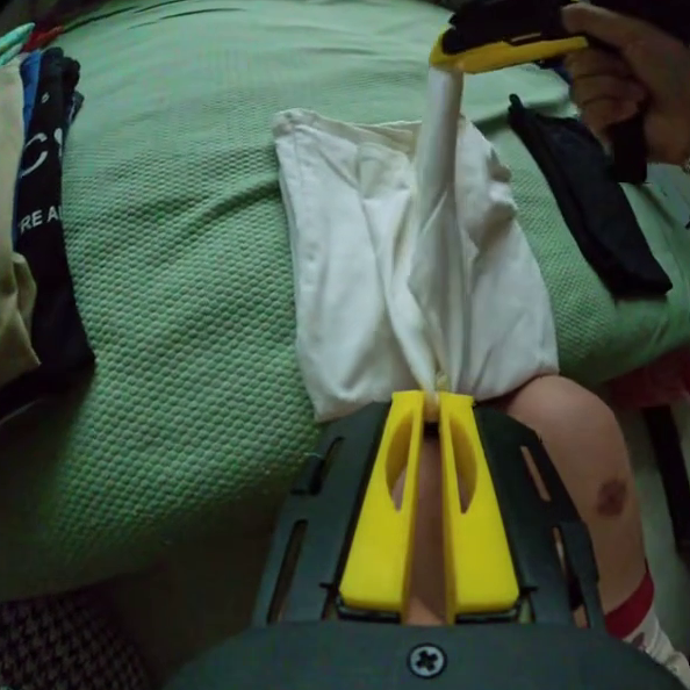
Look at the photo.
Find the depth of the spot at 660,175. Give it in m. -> Close to 0.873 m.
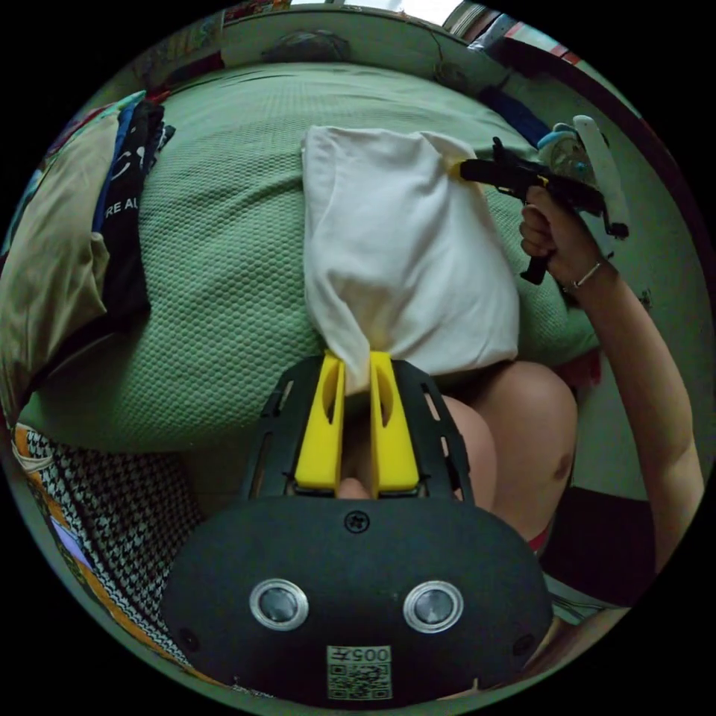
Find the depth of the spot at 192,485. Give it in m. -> Close to 0.559 m.
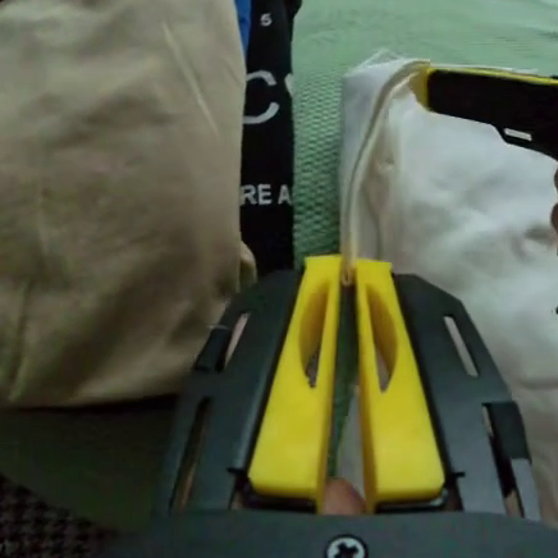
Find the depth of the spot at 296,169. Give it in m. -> Close to 0.317 m.
